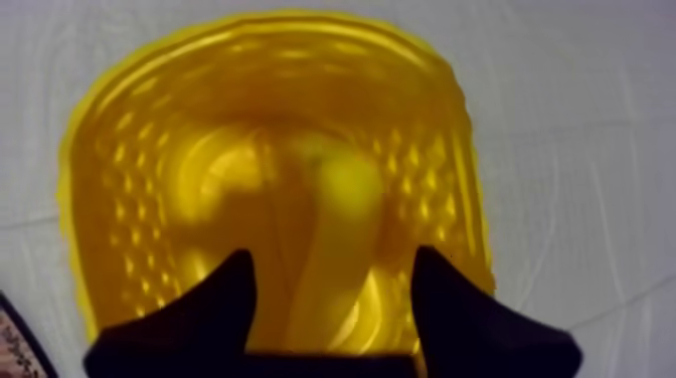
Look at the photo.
For the spot at pixel 577,96 versus the spot at pixel 105,206, the deeper object is the spot at pixel 577,96.
Seen from the camera, the spot at pixel 581,273 lies further off than the spot at pixel 325,290 by about 4.3 centimeters.
Checking the spot at pixel 516,154 against the dimpled yellow basket at 120,151, the farther from the camera turns out to be the spot at pixel 516,154.
As far as I can tell, the spot at pixel 297,23 is 16.2 centimeters from the camera.
Straight-line distance, the spot at pixel 516,154 to the dimpled yellow basket at 120,151: 26.9 centimeters.
The segment joining the spot at pixel 577,96 and the spot at pixel 325,290 has a length of 27.0 centimeters.
